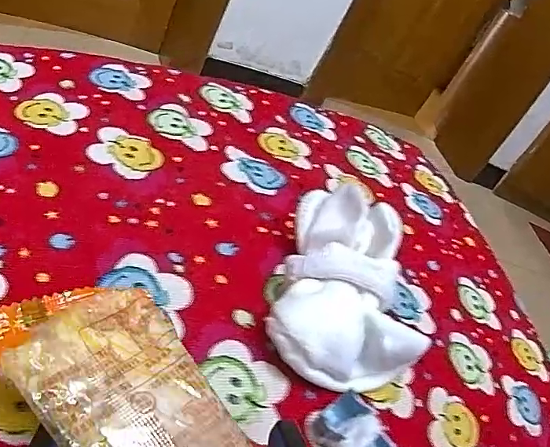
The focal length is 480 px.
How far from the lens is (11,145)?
202mm

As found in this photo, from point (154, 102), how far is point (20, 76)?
0.082 meters

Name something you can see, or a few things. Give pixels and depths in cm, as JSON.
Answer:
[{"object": "rolled white sock", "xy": [346, 298], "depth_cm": 17.9}]

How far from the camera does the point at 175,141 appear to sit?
0.259m

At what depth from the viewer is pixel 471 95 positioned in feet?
6.936

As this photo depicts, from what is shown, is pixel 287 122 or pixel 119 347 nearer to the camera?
pixel 119 347

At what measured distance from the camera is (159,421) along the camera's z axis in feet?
0.329

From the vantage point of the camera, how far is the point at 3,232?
0.167m

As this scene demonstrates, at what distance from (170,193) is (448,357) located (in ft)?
0.543

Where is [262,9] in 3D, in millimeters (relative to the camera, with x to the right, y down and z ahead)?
(-10, -650, 1372)

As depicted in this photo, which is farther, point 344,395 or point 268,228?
point 268,228

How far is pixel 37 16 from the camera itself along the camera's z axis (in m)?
1.439

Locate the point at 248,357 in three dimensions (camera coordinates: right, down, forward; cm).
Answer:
(-0.9, 5.1, 17.9)

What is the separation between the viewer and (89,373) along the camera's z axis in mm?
101

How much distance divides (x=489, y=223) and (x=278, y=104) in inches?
71.72

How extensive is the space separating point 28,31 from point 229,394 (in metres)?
1.631

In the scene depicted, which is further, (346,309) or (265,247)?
(265,247)

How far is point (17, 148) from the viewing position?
20.3 centimetres
